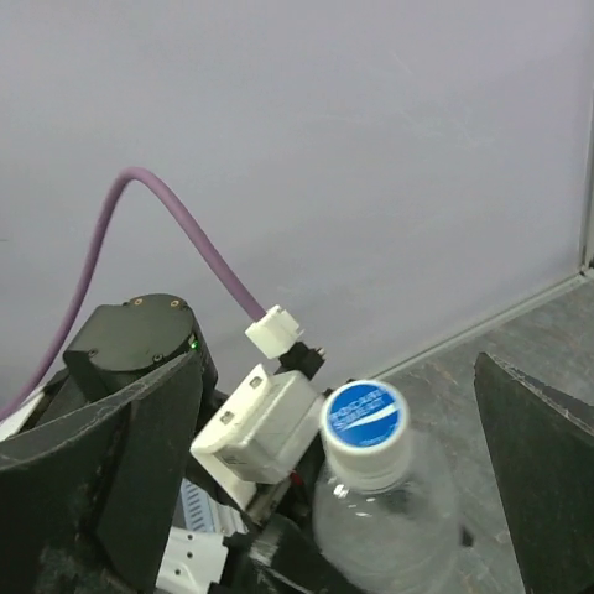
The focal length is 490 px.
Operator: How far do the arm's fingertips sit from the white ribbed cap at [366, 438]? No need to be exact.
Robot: 3cm
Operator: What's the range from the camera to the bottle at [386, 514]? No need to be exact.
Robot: 18cm
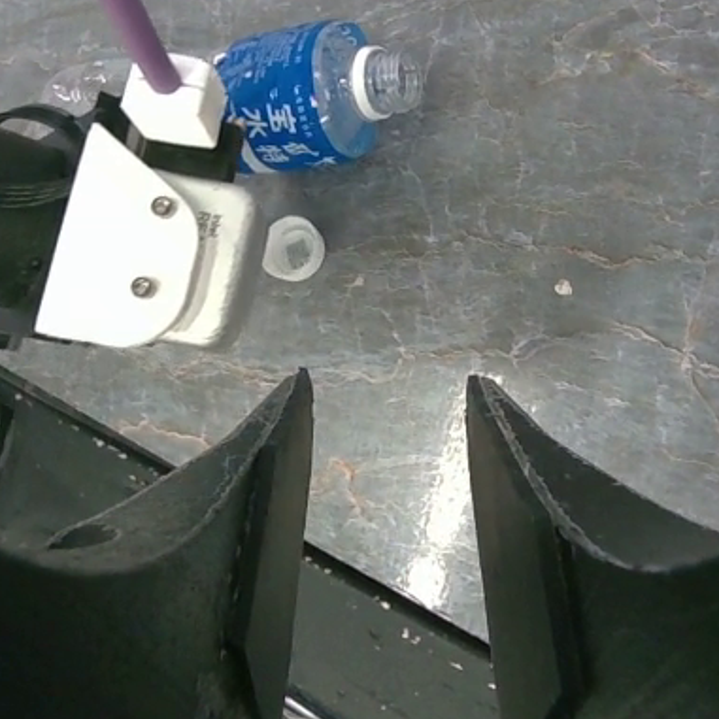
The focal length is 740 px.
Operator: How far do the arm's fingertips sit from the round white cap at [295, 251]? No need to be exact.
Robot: 23cm
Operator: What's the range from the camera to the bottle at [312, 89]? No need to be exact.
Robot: 31cm
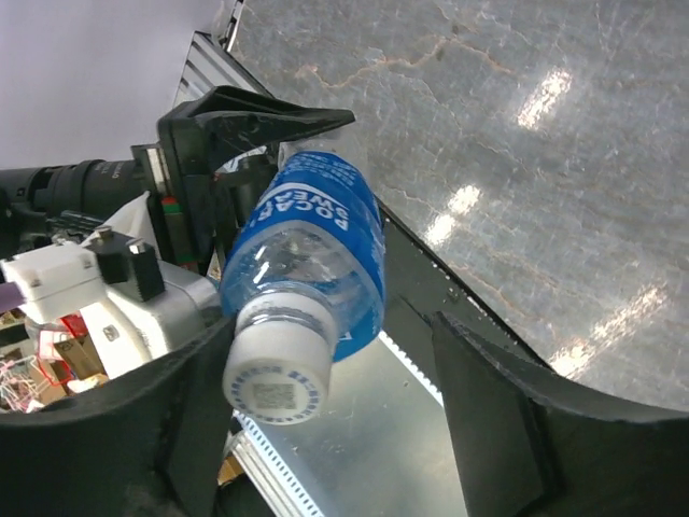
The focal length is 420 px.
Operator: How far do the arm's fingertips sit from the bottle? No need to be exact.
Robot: 3cm
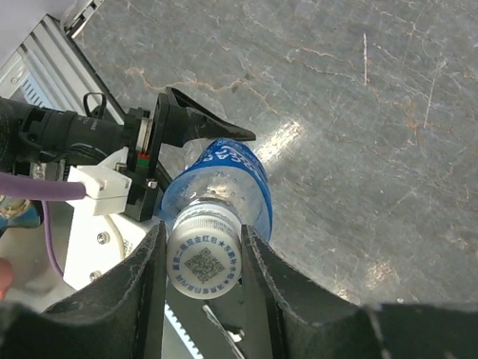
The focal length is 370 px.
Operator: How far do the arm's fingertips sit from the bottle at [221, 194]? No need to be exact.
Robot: 2cm
